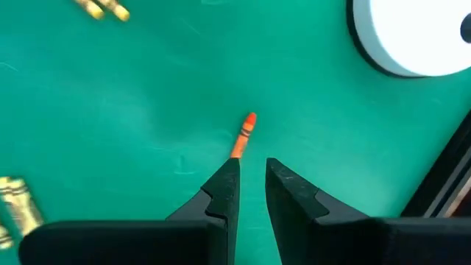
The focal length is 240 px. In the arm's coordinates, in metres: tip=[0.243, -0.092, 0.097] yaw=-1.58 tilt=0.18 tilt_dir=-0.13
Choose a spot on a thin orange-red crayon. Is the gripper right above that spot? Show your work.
Thin orange-red crayon: at (249, 124)
Spot straight below the gripper: (243, 131)
Error right in the picture: about 0.005 m
Error up in the picture: about 0.006 m
Picture right, in the arm's axes = (cos(yaw), sin(yaw)) = (cos(-1.58), sin(-1.58)) = (-0.009, -1.000)
Picture up, in the arm's axes = (-sin(yaw), cos(yaw)) = (1.000, -0.009)
Move = error right * picture right + error up * picture up = 0.005 * (-0.009, -1.000) + 0.006 * (1.000, -0.009) = (0.006, -0.005) m
Target = tip + move = (0.243, -0.092) + (0.006, -0.005) = (0.249, -0.097) m
Distance to move = sqrt(0.006^2 + (-0.005)^2) = 0.008 m
Lined up (within 0.02 m)? 0.008 < 0.02, so yes
